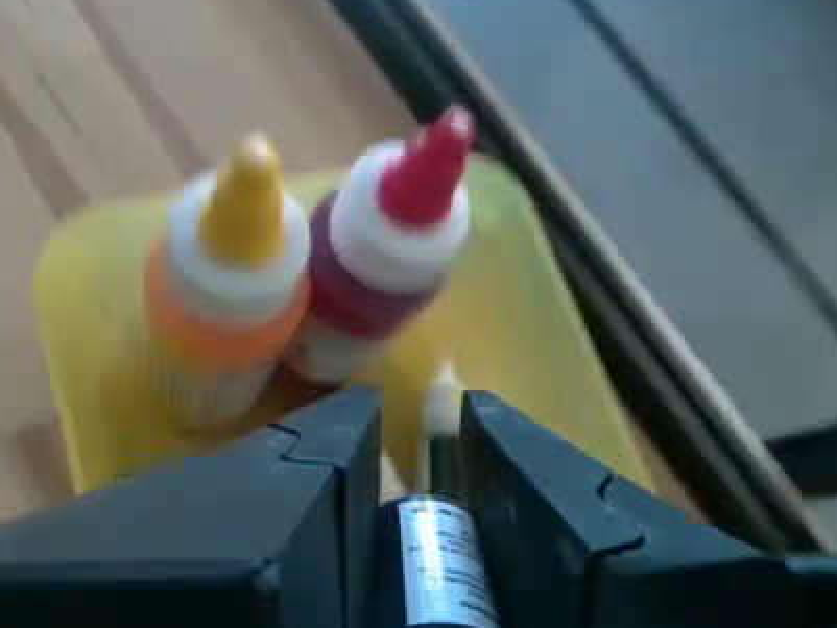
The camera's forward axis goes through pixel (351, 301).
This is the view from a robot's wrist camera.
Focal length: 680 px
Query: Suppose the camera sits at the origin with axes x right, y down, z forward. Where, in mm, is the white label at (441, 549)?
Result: (9, 31, 84)
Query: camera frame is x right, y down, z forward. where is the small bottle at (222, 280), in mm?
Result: (-25, -3, 121)
